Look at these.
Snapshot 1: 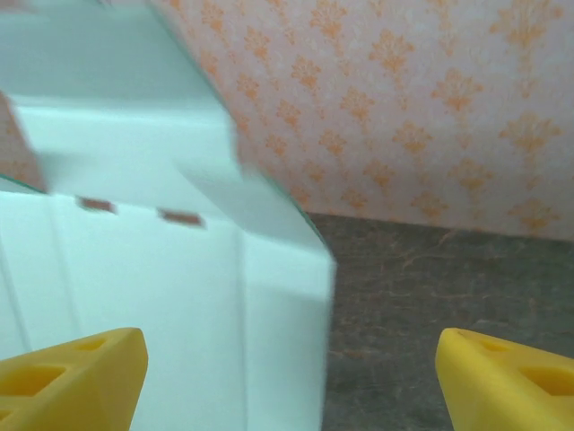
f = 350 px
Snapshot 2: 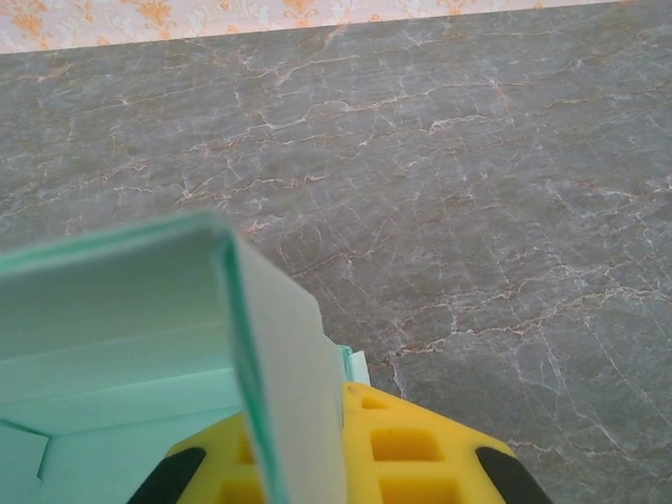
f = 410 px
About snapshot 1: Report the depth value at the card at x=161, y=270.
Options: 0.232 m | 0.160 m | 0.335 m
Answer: 0.160 m
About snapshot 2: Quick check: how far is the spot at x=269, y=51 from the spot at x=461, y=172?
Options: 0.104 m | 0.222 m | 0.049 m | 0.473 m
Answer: 0.222 m
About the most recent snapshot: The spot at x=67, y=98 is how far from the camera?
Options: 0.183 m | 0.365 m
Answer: 0.365 m
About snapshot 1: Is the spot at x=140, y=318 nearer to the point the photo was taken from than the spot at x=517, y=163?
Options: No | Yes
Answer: Yes
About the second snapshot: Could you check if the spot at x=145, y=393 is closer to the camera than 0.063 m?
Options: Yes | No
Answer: No
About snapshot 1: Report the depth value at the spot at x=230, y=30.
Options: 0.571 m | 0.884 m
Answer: 0.571 m
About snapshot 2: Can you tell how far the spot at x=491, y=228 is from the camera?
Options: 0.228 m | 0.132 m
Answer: 0.228 m
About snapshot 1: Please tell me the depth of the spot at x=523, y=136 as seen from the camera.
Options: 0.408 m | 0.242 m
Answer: 0.408 m
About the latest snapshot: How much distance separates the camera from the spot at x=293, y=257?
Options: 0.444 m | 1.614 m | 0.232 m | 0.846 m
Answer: 0.232 m
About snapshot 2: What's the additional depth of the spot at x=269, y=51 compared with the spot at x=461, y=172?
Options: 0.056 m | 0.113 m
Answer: 0.113 m
